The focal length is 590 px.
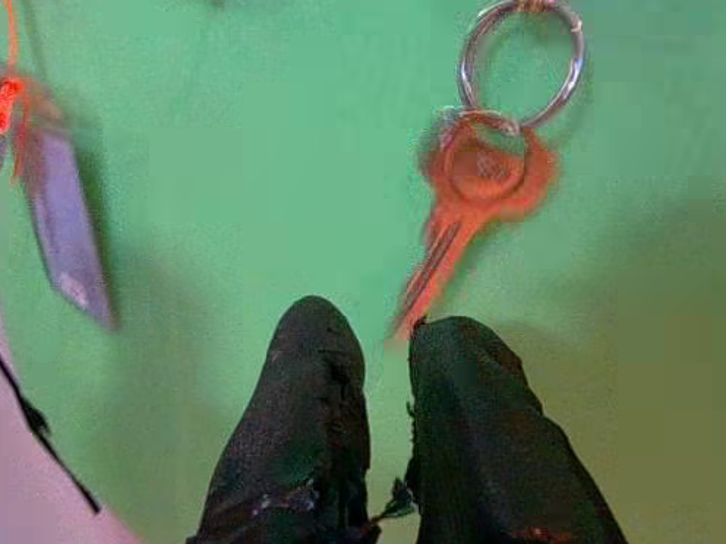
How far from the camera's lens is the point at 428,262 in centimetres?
13.6

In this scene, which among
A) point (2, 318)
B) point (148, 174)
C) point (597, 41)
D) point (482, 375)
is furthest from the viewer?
point (2, 318)

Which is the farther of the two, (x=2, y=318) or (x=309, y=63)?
(x=2, y=318)

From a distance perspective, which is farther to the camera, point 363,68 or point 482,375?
point 363,68

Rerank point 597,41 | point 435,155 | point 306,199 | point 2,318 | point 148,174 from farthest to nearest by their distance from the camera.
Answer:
point 2,318 > point 148,174 > point 306,199 > point 435,155 > point 597,41

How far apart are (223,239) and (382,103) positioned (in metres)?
0.073

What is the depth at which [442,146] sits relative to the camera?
0.414 feet

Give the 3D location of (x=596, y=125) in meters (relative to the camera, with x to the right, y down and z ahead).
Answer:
(0.042, -0.026, 0.108)

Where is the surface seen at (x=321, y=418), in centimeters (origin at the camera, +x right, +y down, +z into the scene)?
(-0.5, 1.7, 6.8)

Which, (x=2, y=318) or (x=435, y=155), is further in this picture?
(x=2, y=318)

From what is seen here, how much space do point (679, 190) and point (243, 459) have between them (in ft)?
0.281

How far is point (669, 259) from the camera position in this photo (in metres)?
0.108

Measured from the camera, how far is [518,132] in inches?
4.56

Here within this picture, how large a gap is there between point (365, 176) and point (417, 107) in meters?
0.021

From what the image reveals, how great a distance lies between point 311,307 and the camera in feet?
0.310

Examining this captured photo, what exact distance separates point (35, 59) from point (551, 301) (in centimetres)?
19.8

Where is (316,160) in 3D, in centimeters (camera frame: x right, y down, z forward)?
(-1.2, -2.8, 14.9)

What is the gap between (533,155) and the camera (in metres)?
0.116

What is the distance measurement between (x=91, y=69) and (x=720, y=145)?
0.596 ft

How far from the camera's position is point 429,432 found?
0.259ft

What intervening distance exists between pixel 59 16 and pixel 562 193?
175mm

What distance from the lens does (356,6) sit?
0.130m

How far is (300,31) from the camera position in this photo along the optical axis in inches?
5.53
